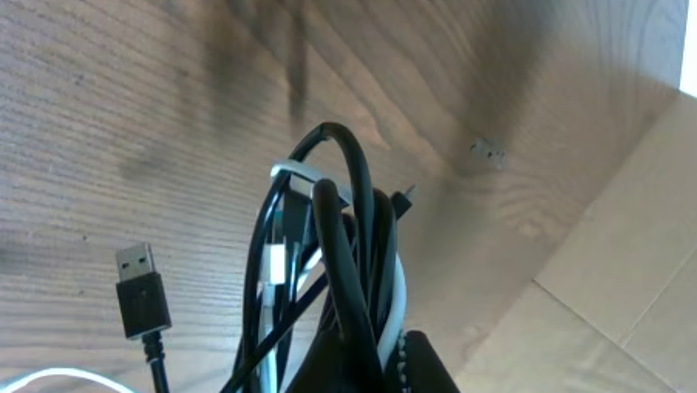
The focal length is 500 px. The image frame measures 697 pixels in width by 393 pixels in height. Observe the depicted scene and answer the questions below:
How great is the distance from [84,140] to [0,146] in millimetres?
26

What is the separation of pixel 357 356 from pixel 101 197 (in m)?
0.17

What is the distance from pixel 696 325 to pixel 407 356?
34.09 inches

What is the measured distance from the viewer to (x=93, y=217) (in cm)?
21.8

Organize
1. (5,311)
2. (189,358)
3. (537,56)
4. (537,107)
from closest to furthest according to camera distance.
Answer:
(5,311) → (189,358) → (537,56) → (537,107)

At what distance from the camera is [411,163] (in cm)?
36.6

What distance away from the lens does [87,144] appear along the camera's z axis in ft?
0.64

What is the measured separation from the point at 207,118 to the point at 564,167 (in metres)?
0.53

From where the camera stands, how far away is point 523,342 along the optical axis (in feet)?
2.86

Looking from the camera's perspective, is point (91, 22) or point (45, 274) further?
point (45, 274)

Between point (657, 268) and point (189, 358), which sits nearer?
point (189, 358)

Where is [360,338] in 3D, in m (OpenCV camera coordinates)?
(0.002, 0.024, 0.086)

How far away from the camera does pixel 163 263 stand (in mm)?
261

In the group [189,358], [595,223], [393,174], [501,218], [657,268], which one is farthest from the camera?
[595,223]

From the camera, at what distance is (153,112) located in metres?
0.21

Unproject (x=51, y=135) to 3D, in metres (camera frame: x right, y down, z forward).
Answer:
(-0.107, -0.022, 0.186)

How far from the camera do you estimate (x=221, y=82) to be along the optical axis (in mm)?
219

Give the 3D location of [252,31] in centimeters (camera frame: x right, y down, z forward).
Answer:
(-4.0, -7.0, 21.4)

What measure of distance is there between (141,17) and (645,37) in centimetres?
57.4

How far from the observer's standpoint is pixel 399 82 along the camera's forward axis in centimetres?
30.1

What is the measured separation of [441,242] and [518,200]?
0.14 m

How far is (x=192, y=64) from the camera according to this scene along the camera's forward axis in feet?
0.67

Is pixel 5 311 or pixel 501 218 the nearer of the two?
pixel 5 311
